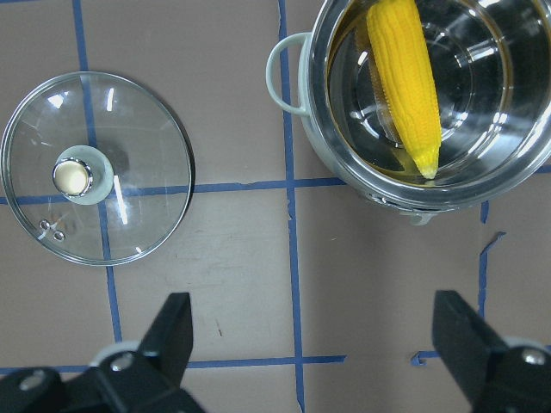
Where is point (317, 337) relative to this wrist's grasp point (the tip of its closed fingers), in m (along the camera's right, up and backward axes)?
(0.034, -0.136, -0.371)

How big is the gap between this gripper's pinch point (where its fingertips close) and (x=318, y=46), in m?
0.25

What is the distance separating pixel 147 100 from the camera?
0.48m

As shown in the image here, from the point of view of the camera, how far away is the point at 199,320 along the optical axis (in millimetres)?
529

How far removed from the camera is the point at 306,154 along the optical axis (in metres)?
0.49

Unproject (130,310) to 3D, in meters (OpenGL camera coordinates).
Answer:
(-0.199, -0.138, -0.528)

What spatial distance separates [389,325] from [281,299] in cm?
14.6

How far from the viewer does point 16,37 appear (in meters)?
0.47

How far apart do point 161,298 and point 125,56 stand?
30.3 centimetres

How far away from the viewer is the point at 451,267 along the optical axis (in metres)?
0.51

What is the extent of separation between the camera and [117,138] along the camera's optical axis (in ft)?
1.61

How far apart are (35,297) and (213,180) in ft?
0.93

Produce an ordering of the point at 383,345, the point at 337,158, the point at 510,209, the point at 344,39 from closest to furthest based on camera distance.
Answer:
the point at 337,158
the point at 344,39
the point at 510,209
the point at 383,345

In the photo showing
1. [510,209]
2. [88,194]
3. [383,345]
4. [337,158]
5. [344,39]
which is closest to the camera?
[337,158]

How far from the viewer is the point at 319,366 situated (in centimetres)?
53.7

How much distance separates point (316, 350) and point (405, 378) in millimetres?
125

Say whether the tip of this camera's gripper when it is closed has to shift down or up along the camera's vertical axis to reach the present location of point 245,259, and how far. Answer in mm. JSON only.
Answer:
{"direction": "down", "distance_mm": 31}

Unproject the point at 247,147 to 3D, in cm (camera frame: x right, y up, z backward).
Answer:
(-4.3, 7.0, -49.2)

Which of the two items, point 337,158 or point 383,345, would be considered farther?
point 383,345

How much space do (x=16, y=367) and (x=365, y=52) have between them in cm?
60.2

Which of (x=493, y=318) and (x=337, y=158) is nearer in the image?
(x=337, y=158)

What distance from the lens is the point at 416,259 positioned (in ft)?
1.68

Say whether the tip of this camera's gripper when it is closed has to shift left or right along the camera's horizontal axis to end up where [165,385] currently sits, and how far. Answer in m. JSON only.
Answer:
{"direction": "left", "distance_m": 0.037}

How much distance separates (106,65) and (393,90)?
13.14 inches

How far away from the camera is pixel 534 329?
1.719ft

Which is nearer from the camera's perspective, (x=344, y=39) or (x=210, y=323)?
(x=344, y=39)

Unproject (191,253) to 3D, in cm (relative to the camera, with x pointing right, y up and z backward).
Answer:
(-11.6, -6.2, -51.4)
